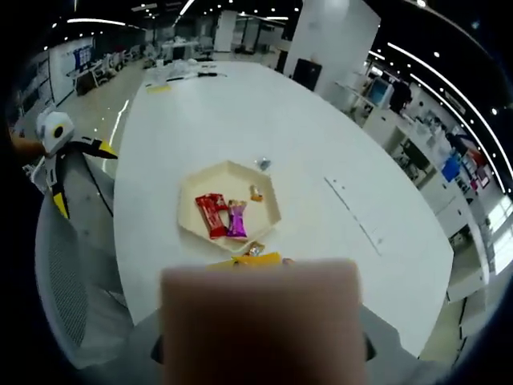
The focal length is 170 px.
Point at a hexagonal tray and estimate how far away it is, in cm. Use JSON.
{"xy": [192, 210], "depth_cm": 32.6}
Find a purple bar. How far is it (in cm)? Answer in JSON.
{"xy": [237, 220], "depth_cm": 31.6}
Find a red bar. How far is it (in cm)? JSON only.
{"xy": [212, 213], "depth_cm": 31.8}
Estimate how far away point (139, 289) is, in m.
0.207
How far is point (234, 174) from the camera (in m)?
0.403
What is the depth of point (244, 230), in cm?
30.9
